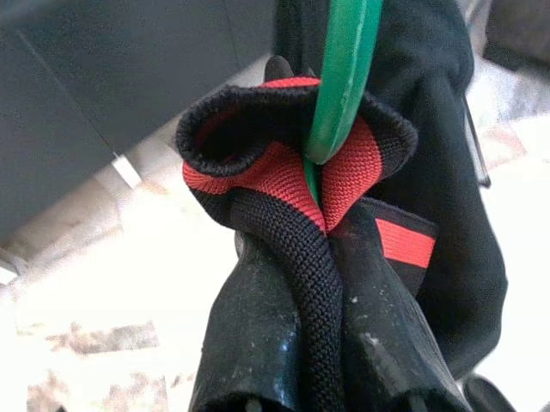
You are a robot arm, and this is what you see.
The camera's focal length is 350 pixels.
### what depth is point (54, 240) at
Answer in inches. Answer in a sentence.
It's 37.2 inches away.

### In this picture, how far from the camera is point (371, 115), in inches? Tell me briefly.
Around 2.5 inches.

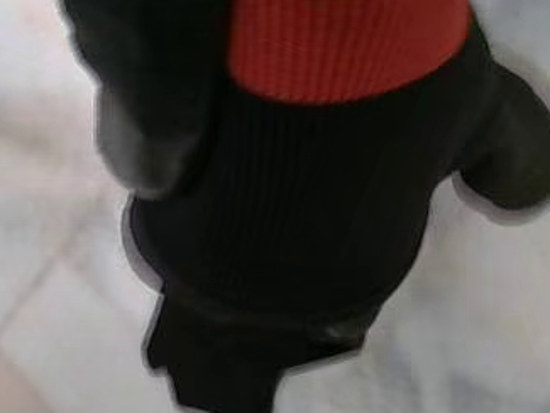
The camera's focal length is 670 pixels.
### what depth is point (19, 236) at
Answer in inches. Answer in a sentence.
It's 24.6 inches away.

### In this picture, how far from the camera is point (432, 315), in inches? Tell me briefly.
Around 25.2 inches.

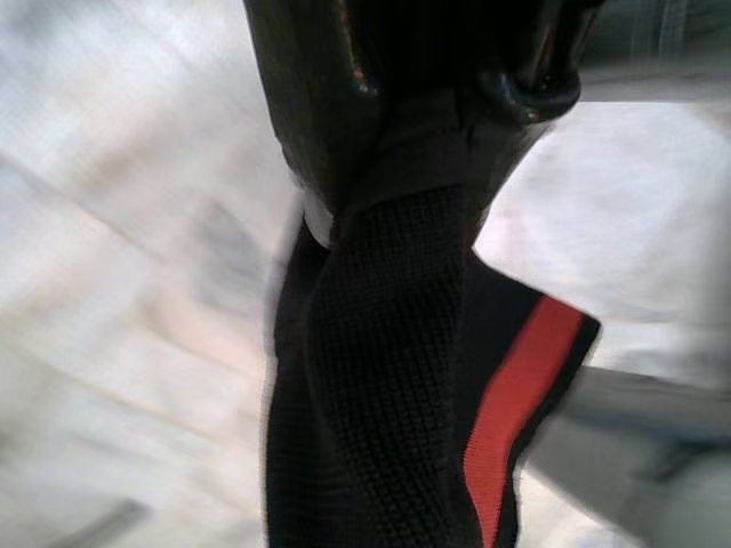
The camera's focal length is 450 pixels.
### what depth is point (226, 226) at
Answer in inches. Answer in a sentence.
It's 29.3 inches away.

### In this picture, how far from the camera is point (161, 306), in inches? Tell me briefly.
Around 30.4 inches.

